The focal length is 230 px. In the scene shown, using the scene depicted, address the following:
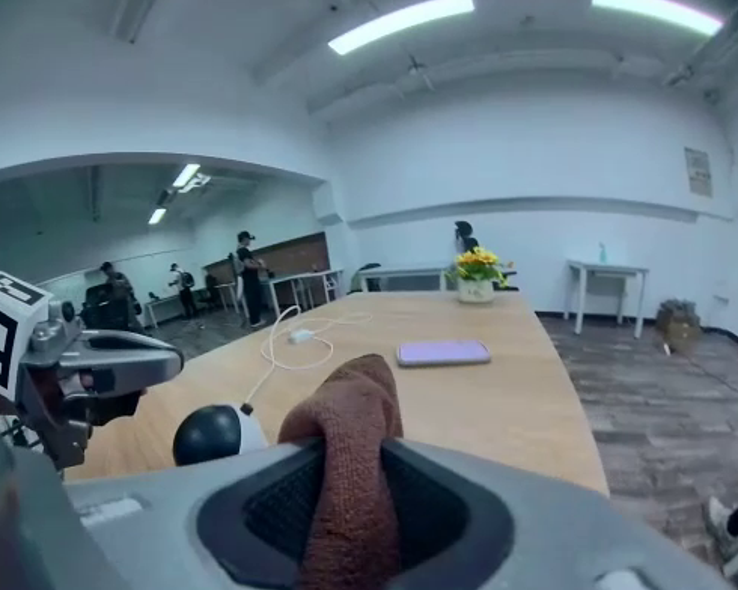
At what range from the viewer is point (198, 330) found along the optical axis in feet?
12.925

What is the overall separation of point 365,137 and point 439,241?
5.998ft

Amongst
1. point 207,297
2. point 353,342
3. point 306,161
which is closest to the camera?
point 353,342

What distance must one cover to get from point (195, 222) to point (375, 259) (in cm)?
571.5

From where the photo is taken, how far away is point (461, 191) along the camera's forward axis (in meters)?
2.661

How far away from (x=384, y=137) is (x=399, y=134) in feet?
0.712

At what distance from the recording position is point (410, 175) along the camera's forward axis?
2.888 metres

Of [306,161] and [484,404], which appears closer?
[484,404]

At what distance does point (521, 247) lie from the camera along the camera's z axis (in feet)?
8.266

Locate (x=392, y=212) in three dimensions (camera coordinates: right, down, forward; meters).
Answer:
(0.328, -1.151, 3.135)

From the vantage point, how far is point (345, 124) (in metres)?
3.061

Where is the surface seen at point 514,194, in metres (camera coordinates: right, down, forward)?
(1.705, -1.215, 2.381)

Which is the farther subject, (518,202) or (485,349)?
(518,202)

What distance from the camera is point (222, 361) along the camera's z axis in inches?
18.47

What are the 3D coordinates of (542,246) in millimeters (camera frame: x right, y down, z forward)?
(2087, -636, 2389)

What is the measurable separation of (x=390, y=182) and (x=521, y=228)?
5.840 ft

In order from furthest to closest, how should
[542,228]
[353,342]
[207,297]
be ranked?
[207,297]
[542,228]
[353,342]

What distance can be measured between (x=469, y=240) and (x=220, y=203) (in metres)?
5.517

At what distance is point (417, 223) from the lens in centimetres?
308.7

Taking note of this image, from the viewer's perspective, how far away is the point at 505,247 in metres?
2.617

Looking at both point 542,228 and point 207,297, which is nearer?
point 542,228

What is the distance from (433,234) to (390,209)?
673mm

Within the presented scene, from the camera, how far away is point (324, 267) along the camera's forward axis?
3.889m
